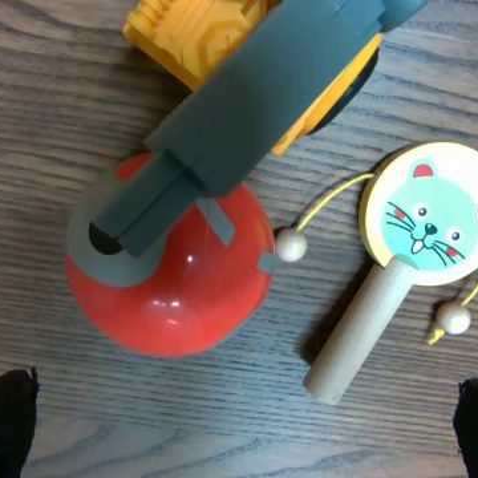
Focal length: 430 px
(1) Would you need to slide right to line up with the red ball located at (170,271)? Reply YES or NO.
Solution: NO
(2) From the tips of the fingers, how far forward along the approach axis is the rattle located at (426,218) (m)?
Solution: 0.065 m
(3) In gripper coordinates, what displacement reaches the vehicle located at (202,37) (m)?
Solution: left 0.009 m, up 0.071 m and forward 0.026 m
